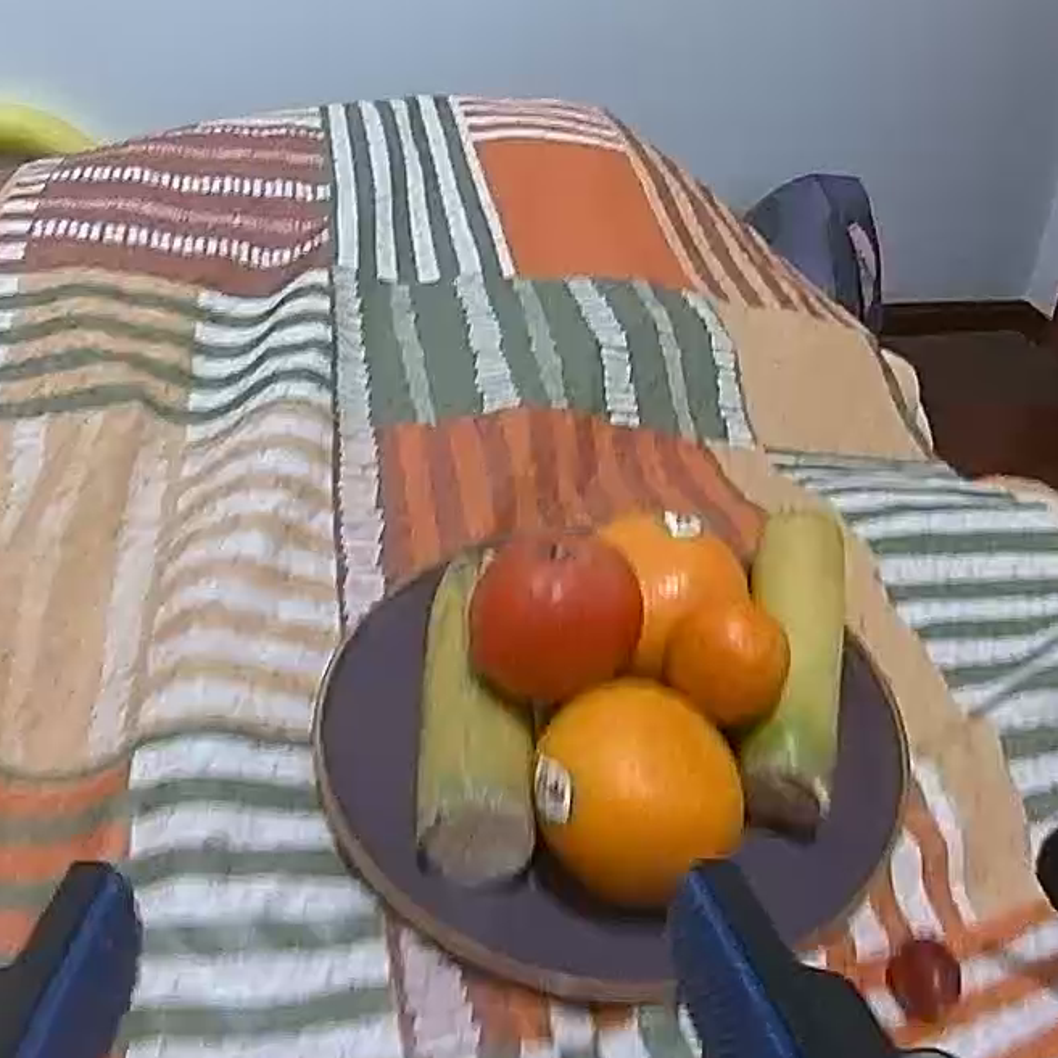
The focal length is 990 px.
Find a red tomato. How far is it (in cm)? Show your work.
Position in the image: (554, 615)
Edge pixels: (468, 633), (643, 614)
Apparent size = sqrt((643 - 468)^2 + (633 - 614)^2) = 176 px
Actual size ≈ 5.1 cm
Distance = focal length * actual size / apparent size = 990 * 5.1 / 176 = 28.7 cm
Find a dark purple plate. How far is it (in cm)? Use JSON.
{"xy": [376, 807], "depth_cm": 29.9}
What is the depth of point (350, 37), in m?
1.17
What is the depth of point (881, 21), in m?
1.34
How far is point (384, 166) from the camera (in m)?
0.59
